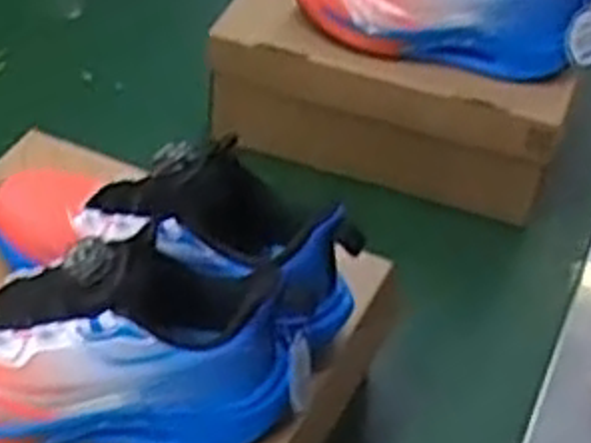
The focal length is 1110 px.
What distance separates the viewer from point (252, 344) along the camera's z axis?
2.015ft

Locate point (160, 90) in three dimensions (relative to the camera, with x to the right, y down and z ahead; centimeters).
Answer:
(-13.5, -13.1, 111.4)

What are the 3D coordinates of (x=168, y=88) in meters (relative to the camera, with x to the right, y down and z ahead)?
(-0.127, -0.132, 1.112)

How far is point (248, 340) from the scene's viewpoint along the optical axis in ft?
2.008

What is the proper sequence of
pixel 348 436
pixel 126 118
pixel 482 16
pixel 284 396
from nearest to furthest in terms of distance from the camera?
1. pixel 284 396
2. pixel 348 436
3. pixel 482 16
4. pixel 126 118

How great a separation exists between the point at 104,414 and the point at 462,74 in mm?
480

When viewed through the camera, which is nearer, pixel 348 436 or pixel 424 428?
pixel 348 436

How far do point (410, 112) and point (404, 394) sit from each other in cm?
24.4

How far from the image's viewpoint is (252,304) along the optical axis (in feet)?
2.010

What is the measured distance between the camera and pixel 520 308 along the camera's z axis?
968mm

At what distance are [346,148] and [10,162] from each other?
12.83 inches

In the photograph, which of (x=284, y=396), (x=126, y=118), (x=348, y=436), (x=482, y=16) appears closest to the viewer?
(x=284, y=396)

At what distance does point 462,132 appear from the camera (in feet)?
3.149

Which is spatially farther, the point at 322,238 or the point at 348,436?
the point at 348,436

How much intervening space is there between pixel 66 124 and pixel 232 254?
52.9cm

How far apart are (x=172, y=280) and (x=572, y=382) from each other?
1.358 ft

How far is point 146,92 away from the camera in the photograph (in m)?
1.115

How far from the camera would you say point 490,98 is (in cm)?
95.8

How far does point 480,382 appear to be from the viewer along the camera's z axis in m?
0.963

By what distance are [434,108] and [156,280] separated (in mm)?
393

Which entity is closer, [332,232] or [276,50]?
[332,232]

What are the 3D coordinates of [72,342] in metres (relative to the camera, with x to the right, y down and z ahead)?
(-0.120, 0.065, 0.595)

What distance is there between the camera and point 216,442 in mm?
626
